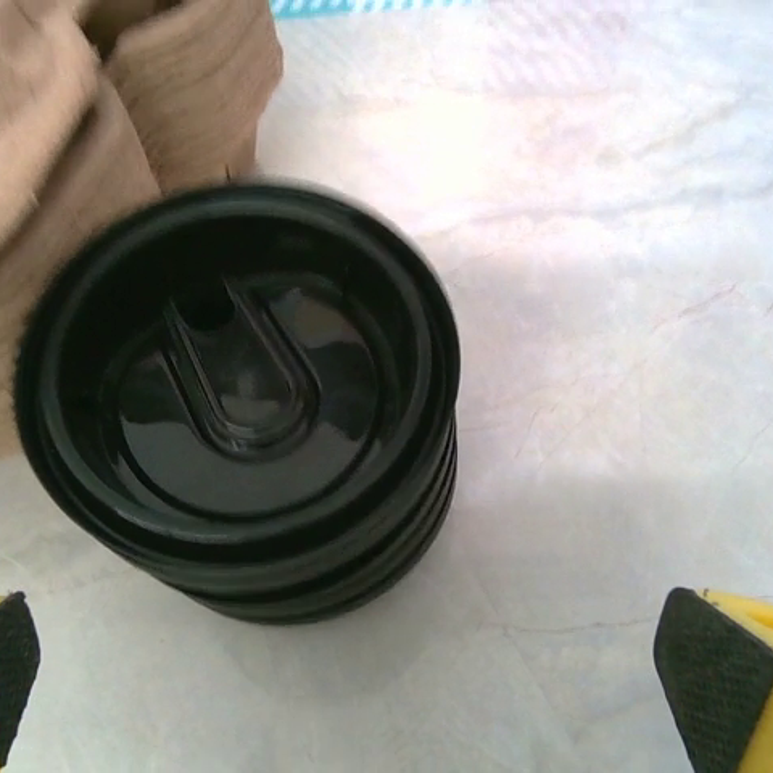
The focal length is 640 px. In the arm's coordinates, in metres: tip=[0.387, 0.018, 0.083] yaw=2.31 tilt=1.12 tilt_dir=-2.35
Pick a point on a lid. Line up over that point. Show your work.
Lid: at (237, 369)
Where the gripper would land: (375, 723)
Offset right in the picture ~ -0.026 m
Offset up in the picture ~ 0.063 m
Picture right, in the arm's axes = (cos(yaw), sin(yaw)) = (cos(2.31), sin(2.31)) = (-0.674, 0.739)
Picture up, in the arm's axes = (-sin(yaw), cos(yaw)) = (-0.739, -0.674)
Move = offset right * picture right + offset up * picture up = -0.026 * (-0.674, 0.739) + 0.063 * (-0.739, -0.674) = (-0.029, -0.062) m
Target = tip + move = (0.387, 0.018) + (-0.029, -0.062) = (0.358, -0.044) m
Distance to move = sqrt((-0.029)**2 + (-0.062)**2) = 0.068 m
Lined up to begin with (within 0.02 m)? 0.068 >= 0.02, so no
